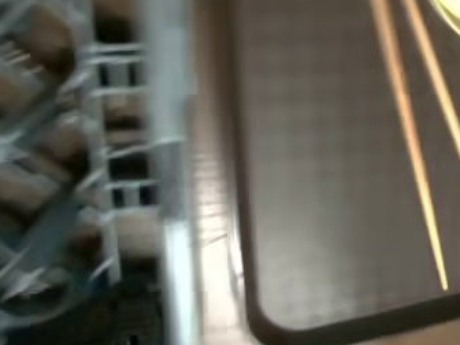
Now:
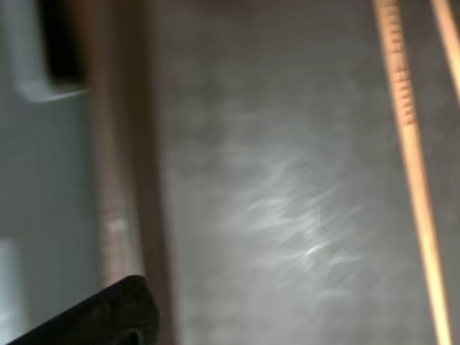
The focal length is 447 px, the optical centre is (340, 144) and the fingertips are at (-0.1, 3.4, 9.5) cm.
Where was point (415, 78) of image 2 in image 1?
[404, 63]
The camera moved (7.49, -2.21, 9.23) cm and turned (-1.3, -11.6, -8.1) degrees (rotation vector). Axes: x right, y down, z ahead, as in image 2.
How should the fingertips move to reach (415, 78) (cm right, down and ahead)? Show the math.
Same point in image 1: (404, 63)
Lens distortion: small
Without the rotation = (404, 63) rotated by (1.3, 11.6, 8.1) degrees = (513, 65)
Disparity in x = 513 − 415 = 98 px
Pixels from centre = 513 − 340 = 173 px
Depth = (focal length × move right − pixels from centre × move ahead) ÷ disparity = (447 × 7.49 − 173 × 9.23) ÷ 98 = (3348.03 − 1596.79) ÷ 98 = 1751.24 ÷ 98 = 17.9 cm
Right of the camera = (x − centre x) × depth ÷ focal length = (415 − 340) × 17.9 ÷ 447 = 3.0 cm
Down from the camera = (y − centre y) × depth ÷ focal length = (78 − 144) × 17.9 ÷ 447 = -2.6 cm
Offset = (right, down, depth) − fingertips = (3.0, -2.6, 17.9) − (-0.1, 3.4, 9.5) = (3.1, -6.0, 8.4) cm
If I closed now, would that point be between the fingertips? no
